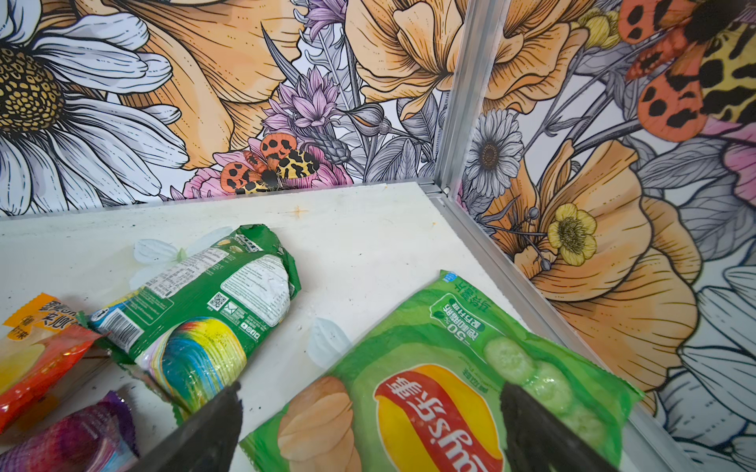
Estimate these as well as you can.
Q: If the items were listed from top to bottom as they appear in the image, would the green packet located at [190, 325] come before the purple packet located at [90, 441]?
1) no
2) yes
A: 2
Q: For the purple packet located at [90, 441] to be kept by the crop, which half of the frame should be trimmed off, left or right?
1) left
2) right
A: 2
